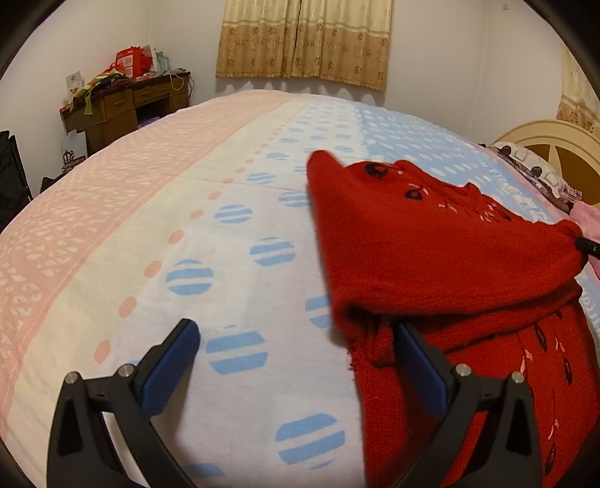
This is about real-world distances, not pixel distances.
line length the point at (200, 71) to the point at (147, 240): 2210 mm.
line length the point at (320, 128) to the point at (171, 280): 403 mm.
line length the point at (178, 404) to the point at (275, 452): 47 mm.
depth reading for the point at (147, 240): 146 mm.
